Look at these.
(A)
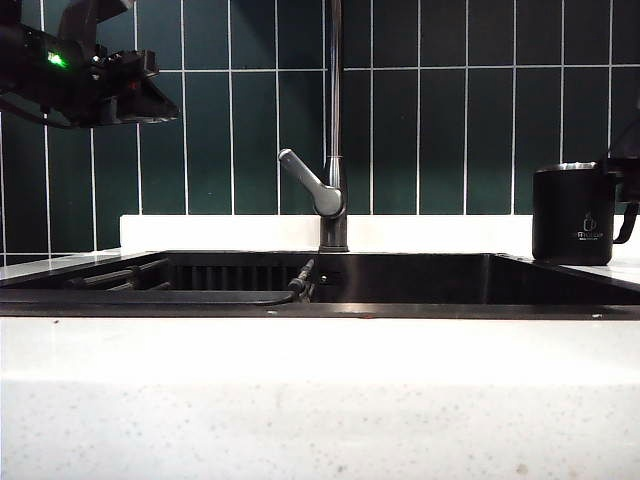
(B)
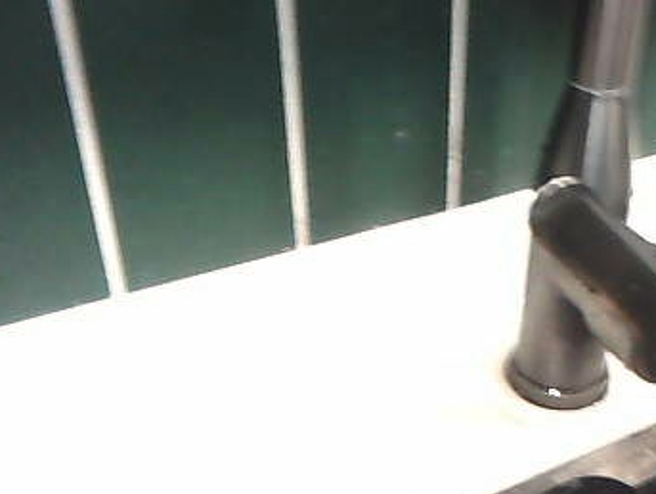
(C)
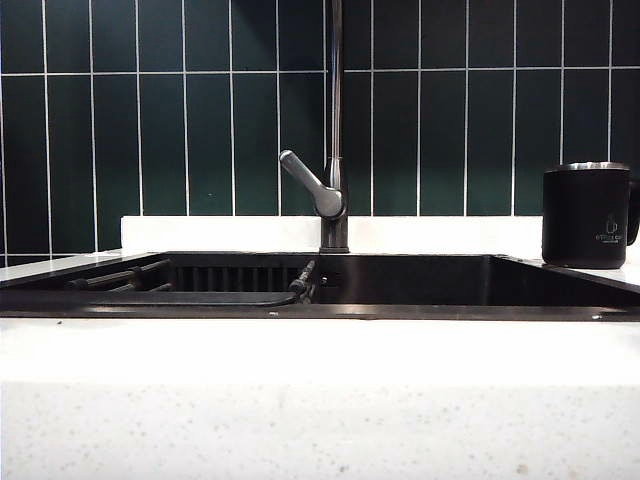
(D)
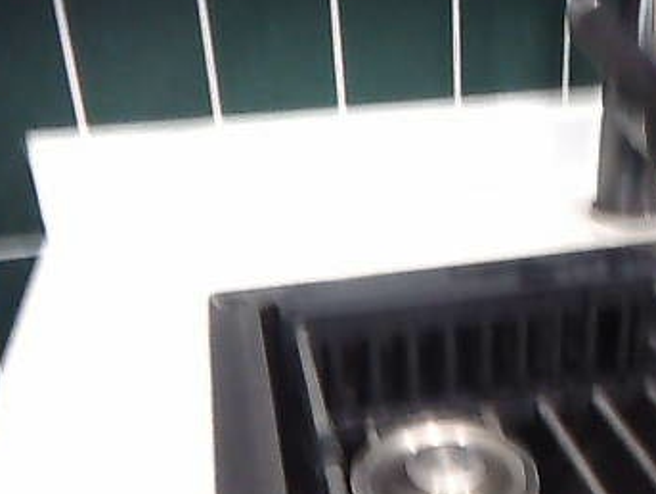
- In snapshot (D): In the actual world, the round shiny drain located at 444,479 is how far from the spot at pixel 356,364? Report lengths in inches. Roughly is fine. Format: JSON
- {"estimate_in": 3}
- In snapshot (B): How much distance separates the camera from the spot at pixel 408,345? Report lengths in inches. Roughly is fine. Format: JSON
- {"estimate_in": 16}
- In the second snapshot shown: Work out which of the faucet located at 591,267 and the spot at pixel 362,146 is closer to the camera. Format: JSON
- {"estimate": "faucet located at 591,267"}
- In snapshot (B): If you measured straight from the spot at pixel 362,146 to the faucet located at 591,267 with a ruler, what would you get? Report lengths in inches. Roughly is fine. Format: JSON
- {"estimate_in": 6}
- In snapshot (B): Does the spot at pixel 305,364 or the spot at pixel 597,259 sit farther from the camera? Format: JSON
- {"estimate": "spot at pixel 305,364"}
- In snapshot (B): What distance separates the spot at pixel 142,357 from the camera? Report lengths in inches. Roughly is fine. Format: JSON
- {"estimate_in": 15}
